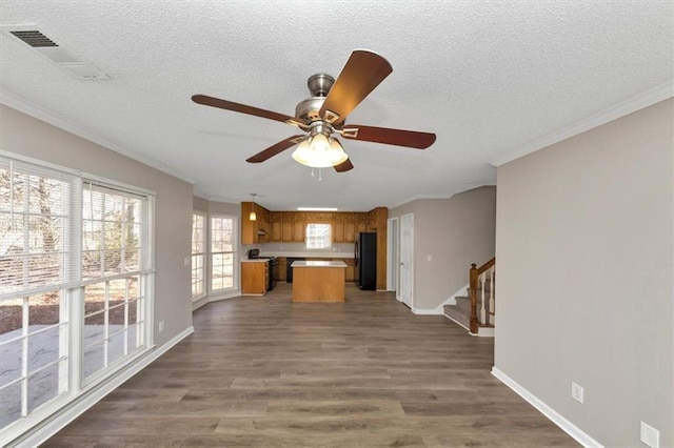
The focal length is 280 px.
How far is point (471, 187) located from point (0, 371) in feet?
18.4

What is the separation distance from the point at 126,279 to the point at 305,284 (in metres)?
3.72

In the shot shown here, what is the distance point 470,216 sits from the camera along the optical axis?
5418 millimetres

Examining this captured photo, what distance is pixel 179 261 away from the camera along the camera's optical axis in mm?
3938

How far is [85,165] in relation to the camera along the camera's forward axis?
2.37 m

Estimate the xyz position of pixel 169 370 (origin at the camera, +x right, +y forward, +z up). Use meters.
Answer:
(-1.83, 3.04, -1.60)

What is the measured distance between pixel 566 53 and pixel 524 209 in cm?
170

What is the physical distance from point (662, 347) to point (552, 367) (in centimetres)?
87

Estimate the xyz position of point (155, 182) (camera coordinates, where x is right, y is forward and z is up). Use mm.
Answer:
(-2168, 3336, 496)

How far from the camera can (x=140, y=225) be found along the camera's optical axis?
320cm

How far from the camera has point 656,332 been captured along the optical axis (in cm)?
162

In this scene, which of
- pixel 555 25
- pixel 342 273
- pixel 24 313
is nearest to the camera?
pixel 555 25

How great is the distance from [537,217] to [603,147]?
0.73m

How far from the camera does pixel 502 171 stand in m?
2.96

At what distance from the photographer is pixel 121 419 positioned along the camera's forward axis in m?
2.26

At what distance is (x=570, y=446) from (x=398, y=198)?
440 cm

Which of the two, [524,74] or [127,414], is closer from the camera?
[524,74]

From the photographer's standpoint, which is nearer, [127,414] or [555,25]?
[555,25]

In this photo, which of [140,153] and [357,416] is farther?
[140,153]

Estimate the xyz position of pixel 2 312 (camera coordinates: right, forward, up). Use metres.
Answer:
(-2.15, 1.80, -0.57)

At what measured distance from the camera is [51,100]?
5.85ft

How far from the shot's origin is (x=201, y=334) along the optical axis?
4.14 meters

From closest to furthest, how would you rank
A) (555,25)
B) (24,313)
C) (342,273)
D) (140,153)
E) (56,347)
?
(555,25) < (24,313) < (56,347) < (140,153) < (342,273)
